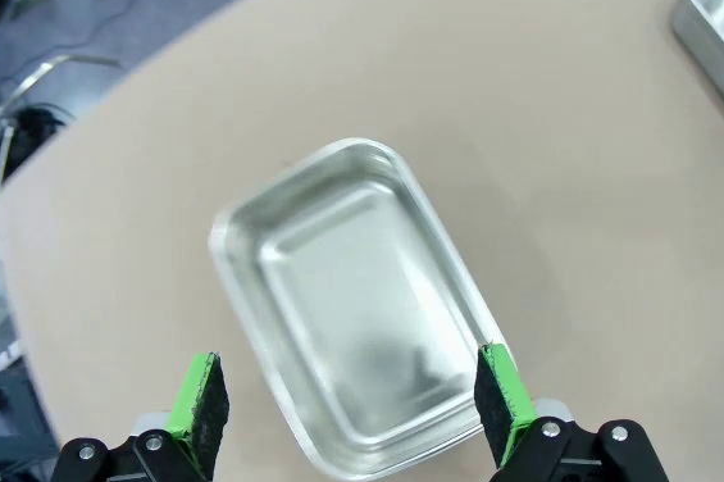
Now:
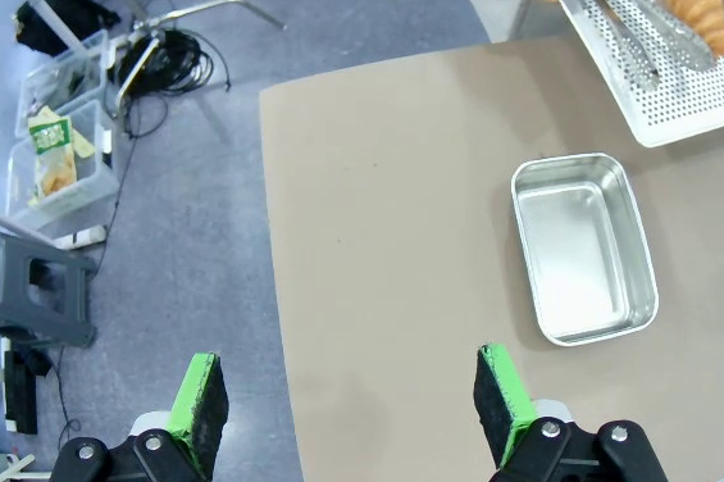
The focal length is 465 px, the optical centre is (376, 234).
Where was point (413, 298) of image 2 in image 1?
hidden
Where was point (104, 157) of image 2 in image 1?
[0, 264]
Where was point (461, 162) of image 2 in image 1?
[186, 218]
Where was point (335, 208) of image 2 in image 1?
[74, 331]
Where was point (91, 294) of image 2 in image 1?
[42, 402]
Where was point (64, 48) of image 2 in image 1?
out of view
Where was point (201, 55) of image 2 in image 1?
[57, 124]
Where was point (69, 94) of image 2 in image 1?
out of view
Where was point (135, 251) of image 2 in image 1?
hidden
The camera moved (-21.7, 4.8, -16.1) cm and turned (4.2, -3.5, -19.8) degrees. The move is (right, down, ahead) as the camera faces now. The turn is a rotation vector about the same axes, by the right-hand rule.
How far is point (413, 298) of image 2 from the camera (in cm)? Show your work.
Same point in image 1: hidden, so can't triangulate
Depth ≈ 48.0 cm
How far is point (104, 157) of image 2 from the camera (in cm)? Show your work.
Same point in image 1: (0, 264)
Lens distortion: too large to triangulate
Depth ≈ 155.8 cm
